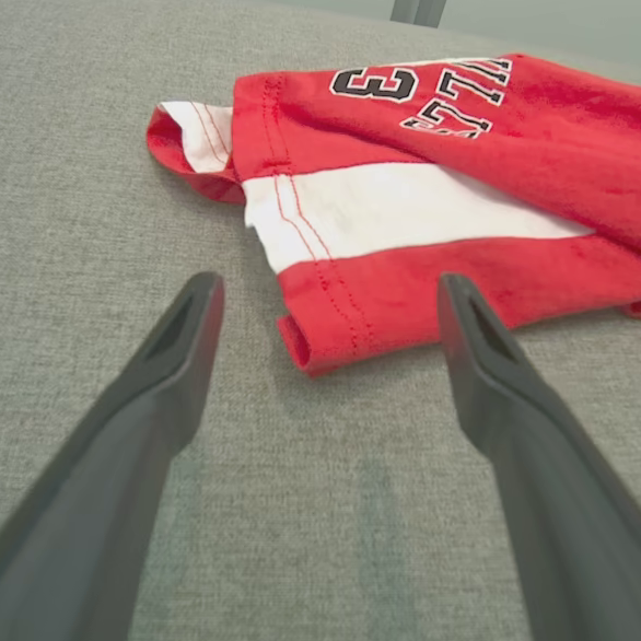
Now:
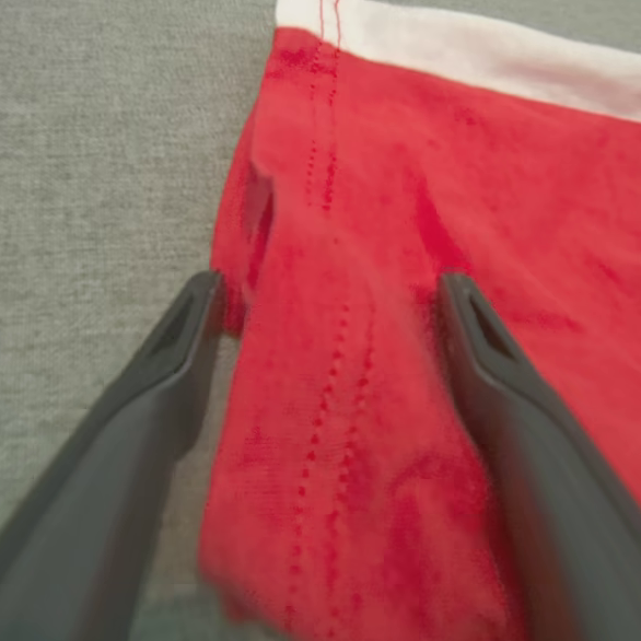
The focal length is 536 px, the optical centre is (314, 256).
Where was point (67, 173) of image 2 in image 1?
[274, 68]
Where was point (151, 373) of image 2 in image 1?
on the gripper
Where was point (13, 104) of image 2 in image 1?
[250, 46]
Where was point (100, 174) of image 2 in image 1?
[287, 70]
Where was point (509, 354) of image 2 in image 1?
on the gripper
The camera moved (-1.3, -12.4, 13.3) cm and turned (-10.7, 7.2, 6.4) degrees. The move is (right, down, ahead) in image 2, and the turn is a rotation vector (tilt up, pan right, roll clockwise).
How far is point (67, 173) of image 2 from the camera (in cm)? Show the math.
In image 1: (274, 68)
Lens distortion: small
Without the rotation = (274, 68) rotated by (10.7, -7.2, -6.4) degrees = (169, -49)
Shift in y = -49 - 173 = -222 px
Pixels from centre = -49 - 256 = -305 px
Depth = (focal length * move down - pixels from centre * move ahead) / shift = (536 * (-12.4) - (-305) * 13.3) / (-222) = (-6646.4 - (-4056.5)) / (-222) = -2589.9 / (-222) = 11.7 cm
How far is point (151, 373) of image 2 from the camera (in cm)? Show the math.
In image 1: it moves with the camera, so can't triangulate
Depth ~ 7.9 cm
